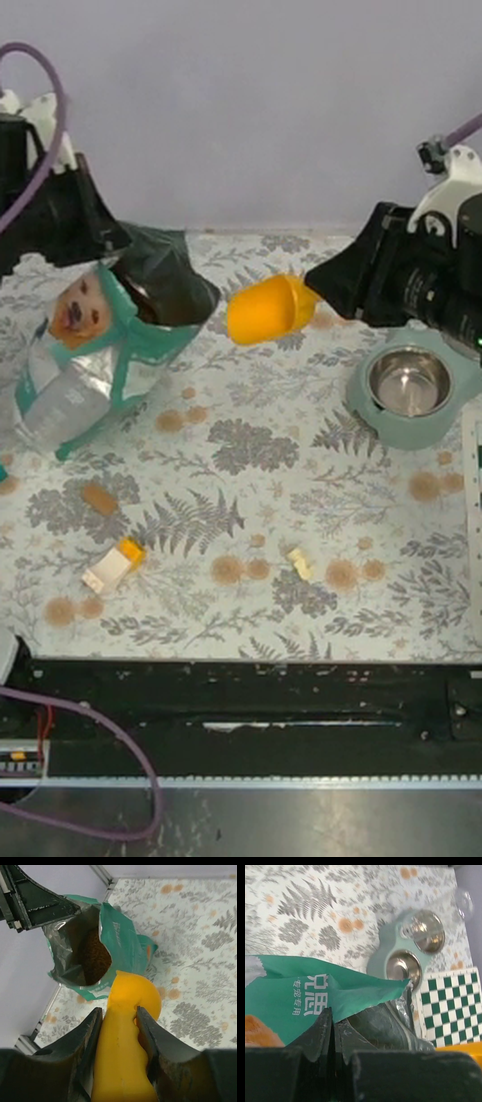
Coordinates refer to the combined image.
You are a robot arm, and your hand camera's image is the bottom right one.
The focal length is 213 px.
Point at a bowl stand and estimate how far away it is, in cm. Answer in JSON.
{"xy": [382, 959], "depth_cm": 53.8}
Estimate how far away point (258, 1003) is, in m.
0.181
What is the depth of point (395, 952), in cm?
54.7
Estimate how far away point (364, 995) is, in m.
0.152
